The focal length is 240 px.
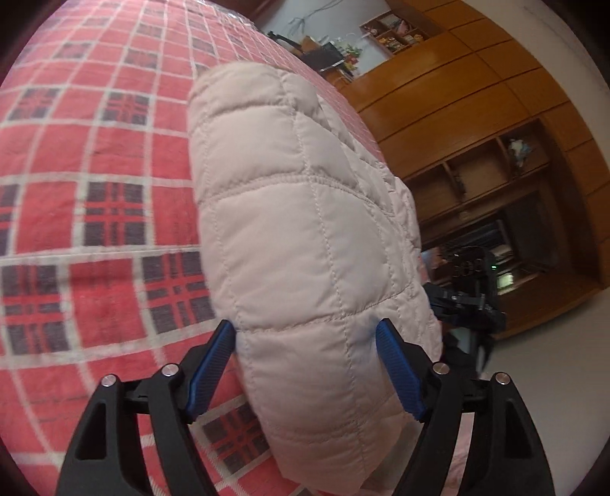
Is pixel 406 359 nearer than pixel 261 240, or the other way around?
pixel 406 359

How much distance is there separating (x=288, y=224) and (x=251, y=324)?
0.05 metres

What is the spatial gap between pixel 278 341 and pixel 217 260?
0.160 feet

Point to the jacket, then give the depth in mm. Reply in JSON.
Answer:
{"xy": [305, 229], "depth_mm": 104}

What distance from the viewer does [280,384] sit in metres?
0.10

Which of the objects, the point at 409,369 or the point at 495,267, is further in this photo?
the point at 495,267

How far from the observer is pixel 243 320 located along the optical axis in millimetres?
103

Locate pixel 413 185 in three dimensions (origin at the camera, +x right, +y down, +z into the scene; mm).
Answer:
(871, -589, 1652)

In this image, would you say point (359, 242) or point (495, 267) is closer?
point (359, 242)

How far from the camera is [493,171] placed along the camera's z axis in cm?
128.4

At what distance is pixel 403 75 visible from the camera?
136.9 centimetres

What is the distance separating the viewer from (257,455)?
0.386ft

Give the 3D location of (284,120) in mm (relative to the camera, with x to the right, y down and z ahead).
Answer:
(-11, -77, 113)

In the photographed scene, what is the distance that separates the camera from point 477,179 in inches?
54.43

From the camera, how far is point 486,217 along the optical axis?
1669 millimetres

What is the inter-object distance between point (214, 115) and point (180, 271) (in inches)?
3.75

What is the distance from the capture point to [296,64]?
502mm

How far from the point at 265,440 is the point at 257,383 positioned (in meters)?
0.07

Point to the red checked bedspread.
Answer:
(95, 172)
